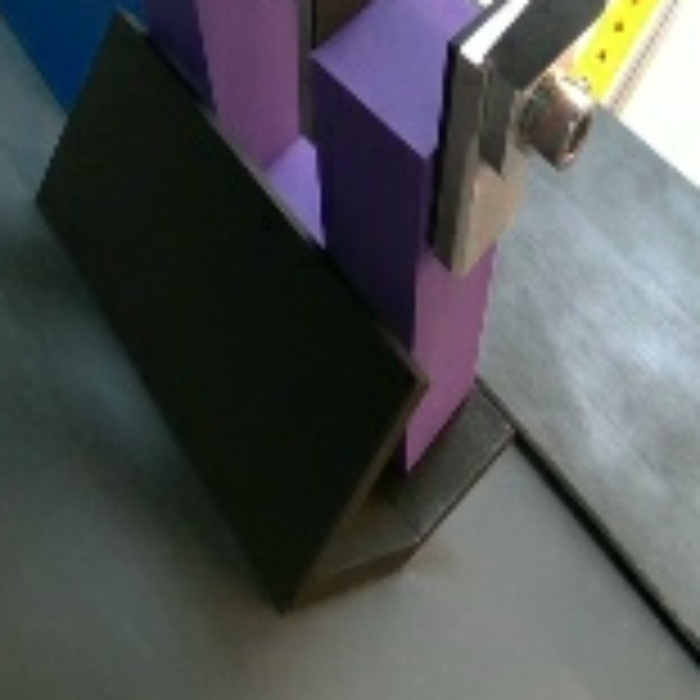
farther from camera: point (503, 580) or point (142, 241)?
point (503, 580)
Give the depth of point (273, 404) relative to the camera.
156 millimetres
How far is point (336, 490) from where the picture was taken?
147 millimetres
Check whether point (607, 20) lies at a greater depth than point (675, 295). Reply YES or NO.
YES
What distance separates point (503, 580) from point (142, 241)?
145 millimetres
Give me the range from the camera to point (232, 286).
163 millimetres
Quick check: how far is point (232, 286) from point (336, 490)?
44 millimetres
